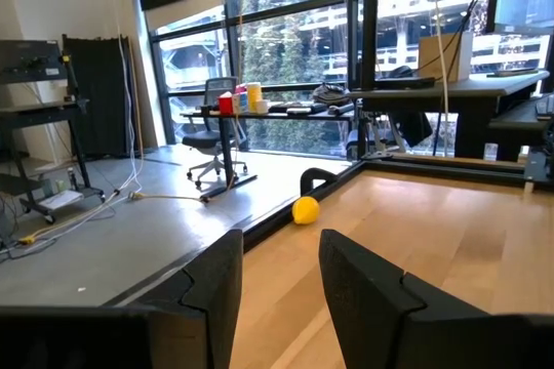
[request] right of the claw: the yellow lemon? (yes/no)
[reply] Yes.
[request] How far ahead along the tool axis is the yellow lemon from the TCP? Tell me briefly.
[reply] Estimated 0.39 m.
